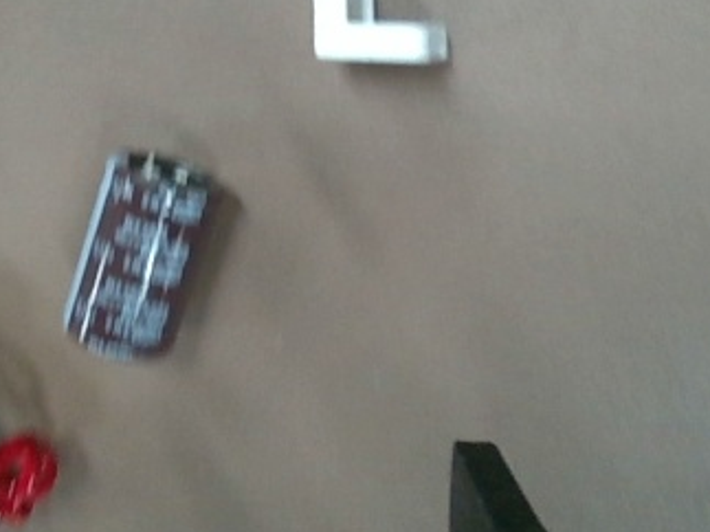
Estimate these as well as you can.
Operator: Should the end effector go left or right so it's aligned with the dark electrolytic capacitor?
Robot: left
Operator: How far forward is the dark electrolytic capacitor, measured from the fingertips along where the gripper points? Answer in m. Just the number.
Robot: 0.043
